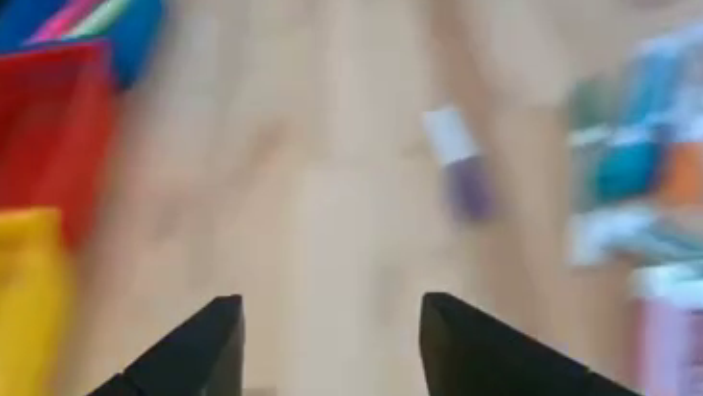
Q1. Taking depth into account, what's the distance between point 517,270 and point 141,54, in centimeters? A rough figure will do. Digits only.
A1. 33

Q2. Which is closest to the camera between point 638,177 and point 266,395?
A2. point 266,395

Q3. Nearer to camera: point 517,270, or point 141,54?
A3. point 517,270

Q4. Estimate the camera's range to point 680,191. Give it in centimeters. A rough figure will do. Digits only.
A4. 34

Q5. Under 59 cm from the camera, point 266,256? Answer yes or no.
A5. yes

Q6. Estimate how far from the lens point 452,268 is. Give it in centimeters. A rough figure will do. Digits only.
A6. 33

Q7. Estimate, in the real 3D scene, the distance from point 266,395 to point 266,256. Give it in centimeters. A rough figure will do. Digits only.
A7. 8

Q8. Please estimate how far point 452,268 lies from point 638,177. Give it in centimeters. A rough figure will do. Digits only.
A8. 11

